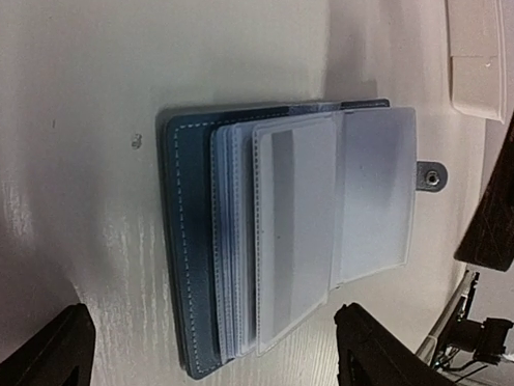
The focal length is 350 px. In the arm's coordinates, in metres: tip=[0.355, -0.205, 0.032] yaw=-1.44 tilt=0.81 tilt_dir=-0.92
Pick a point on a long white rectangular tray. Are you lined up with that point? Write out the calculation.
Long white rectangular tray: at (469, 17)
Going straight down, the gripper lands at: (156, 293)
Offset right in the image ~ 0.371 m
Offset up in the image ~ 0.181 m
Image right, in the arm's axes = (cos(yaw), sin(yaw)) = (cos(-1.44), sin(-1.44)) = (0.130, -0.991)
Image up, in the arm's axes = (-sin(yaw), cos(yaw)) = (0.991, 0.130)
Move = offset right * image right + offset up * image up = 0.371 * (0.130, -0.991) + 0.181 * (0.991, 0.130) = (0.228, -0.344) m
New position = tip + move = (0.355, -0.205) + (0.228, -0.344) = (0.583, -0.549) m
Distance to move = sqrt(0.228**2 + (-0.344)**2) = 0.413 m
Lined up (within 0.02 m)? 0.413 >= 0.02, so no
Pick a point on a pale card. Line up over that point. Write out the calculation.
Pale card: at (290, 235)
Going straight down, the gripper lands at: (156, 293)
Offset right in the image ~ 0.052 m
Offset up in the image ~ 0.014 m
Image right, in the arm's axes = (cos(yaw), sin(yaw)) = (cos(-1.44), sin(-1.44)) = (0.130, -0.991)
Image up, in the arm's axes = (-sin(yaw), cos(yaw)) = (0.991, 0.130)
Move = offset right * image right + offset up * image up = 0.052 * (0.130, -0.991) + 0.014 * (0.991, 0.130) = (0.021, -0.050) m
New position = tip + move = (0.355, -0.205) + (0.021, -0.050) = (0.376, -0.255) m
Distance to move = sqrt(0.021**2 + (-0.050)**2) = 0.054 m
Lined up to begin with (within 0.02 m)? 0.054 >= 0.02, so no
